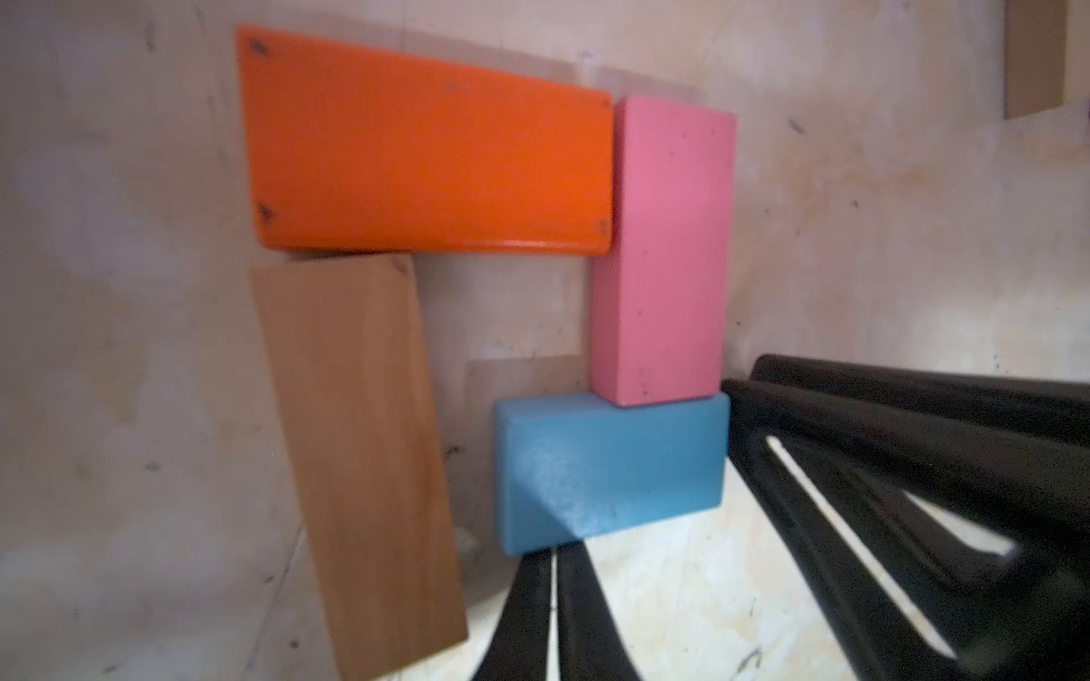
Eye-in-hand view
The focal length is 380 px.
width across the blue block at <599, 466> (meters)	0.028
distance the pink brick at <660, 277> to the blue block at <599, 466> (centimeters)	4.1
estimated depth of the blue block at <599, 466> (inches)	3.3
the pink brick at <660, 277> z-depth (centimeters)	8.3
